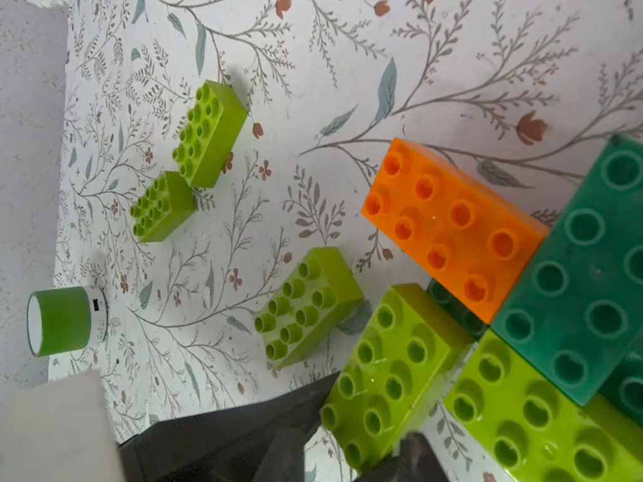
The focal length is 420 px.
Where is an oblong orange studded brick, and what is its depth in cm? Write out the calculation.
Pixel: (462, 232)
Edges: (420, 264), (475, 180)
Span in the image = sqrt((475 - 420)^2 + (264 - 180)^2) = 100 px
True span: about 3.3 cm
Distance = focal length * true span / span in the image = 420 * 3.3 / 100 = 13.9 cm
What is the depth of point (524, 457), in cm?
12.4
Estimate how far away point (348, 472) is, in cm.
22.5
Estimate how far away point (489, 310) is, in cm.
13.3
